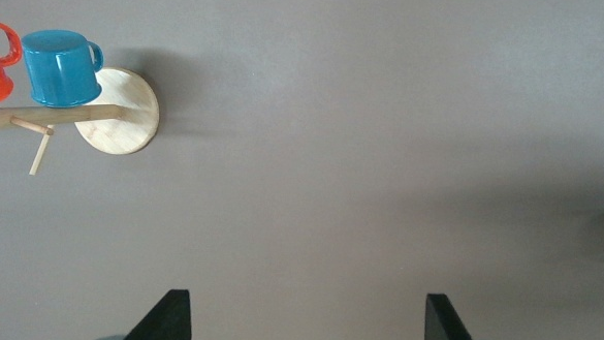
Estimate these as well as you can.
Which horizontal and vertical shift centers the end effector on the blue cup at [60, 62]? Report lengths in centimeters. Roughly is fine. Say it as you would aloud.
left by thirty centimetres, up by fifteen centimetres
Tell me the horizontal and vertical moves to align the end effector with the orange mug at [12, 57]. Report lengths in centimeters. Roughly is fine. Say it as you would aloud.
left by thirty centimetres, up by fifteen centimetres
Looking at this photo, what's the depth of the blue cup at [60, 62]? Report lengths in centimeters. Roughly is fine. Say it as you would aloud.
forty-five centimetres
